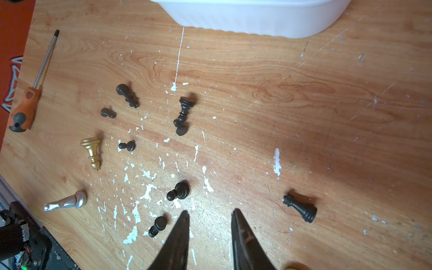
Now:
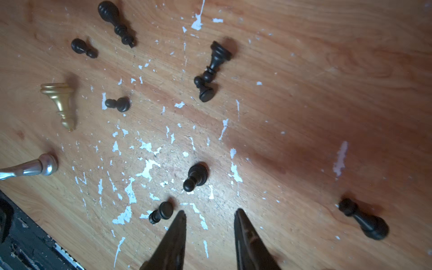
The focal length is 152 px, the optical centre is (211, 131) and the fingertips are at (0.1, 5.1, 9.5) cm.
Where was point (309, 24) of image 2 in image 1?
[238, 77]
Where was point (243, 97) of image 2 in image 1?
[206, 128]
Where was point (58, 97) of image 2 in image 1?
[90, 146]
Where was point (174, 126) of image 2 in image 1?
[164, 156]
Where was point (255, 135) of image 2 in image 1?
[217, 153]
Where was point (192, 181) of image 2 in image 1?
[173, 192]
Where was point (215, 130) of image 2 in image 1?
[191, 154]
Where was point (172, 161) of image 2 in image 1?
[164, 182]
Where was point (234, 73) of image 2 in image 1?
[198, 114]
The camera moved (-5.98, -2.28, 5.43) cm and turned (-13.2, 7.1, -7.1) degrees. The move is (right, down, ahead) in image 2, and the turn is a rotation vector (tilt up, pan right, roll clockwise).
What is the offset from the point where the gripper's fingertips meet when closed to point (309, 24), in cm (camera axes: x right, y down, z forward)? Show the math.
Same point in image 1: (238, 77)
Lens distortion: small
Corrected for the turn = (238, 77) rotated by (13.2, -7.1, 7.1) degrees = (230, 38)
Parallax in x = 230 − 309 = -79 px
Pixels from centre = 230 − 211 = 19 px
Depth = (focal length × move right − pixels from centre × move ahead) / parallax = (152 × (-5.98) − 19 × 5.43) / (-79) = (-908.96 − 103.17) / (-79) = -1012.13 / (-79) = 12.8 cm
Right of the camera ≈ 8.4 cm
Down from the camera ≈ -8.4 cm
From the fingertips = (right, down, depth) − fingertips = (8.4, -8.4, 12.8) − (0.1, 5.1, 9.5) = (8.3, -13.5, 3.3) cm
Between the fingers? no
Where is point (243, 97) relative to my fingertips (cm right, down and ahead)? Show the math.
Same point in image 1: (206, 128)
Lens distortion: small
Corrected for the turn = (206, 128) rotated by (13.2, -7.1, 7.1) degrees = (189, 90)
Parallax in x = 189 − 243 = -54 px
Pixels from centre = 189 − 211 = -22 px
Depth = (focal length × move right − pixels from centre × move ahead) / parallax = (152 × (-5.98) − (-22) × 5.43) / (-54) = (-908.96 − (-119.46)) / (-54) = -789.5 / (-54) = 14.6 cm
Right of the camera ≈ 3.1 cm
Down from the camera ≈ -3.1 cm
From the fingertips = (right, down, depth) − fingertips = (3.1, -3.1, 14.6) − (0.1, 5.1, 9.5) = (3.0, -8.2, 5.1) cm
Between the fingers? no
